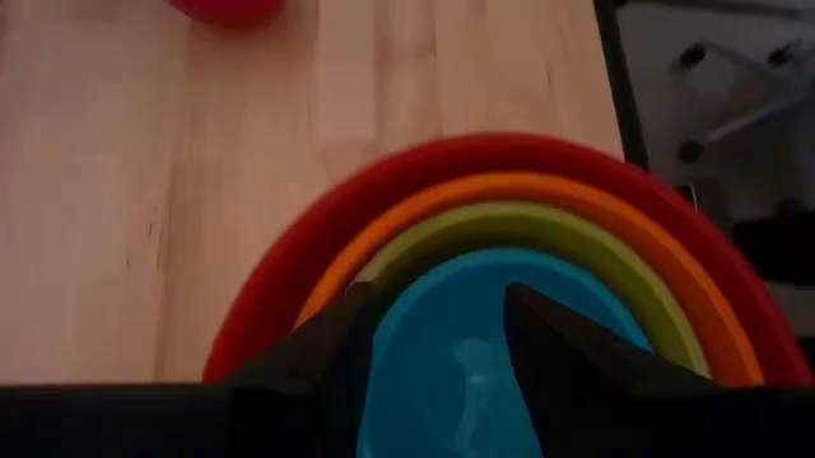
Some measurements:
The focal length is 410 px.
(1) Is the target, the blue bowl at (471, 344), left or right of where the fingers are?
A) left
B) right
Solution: B) right
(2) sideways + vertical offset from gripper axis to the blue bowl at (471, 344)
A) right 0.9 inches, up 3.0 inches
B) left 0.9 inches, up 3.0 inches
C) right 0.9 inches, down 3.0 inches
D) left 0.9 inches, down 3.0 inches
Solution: C) right 0.9 inches, down 3.0 inches
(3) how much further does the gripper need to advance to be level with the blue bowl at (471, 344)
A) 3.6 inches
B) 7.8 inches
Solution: A) 3.6 inches
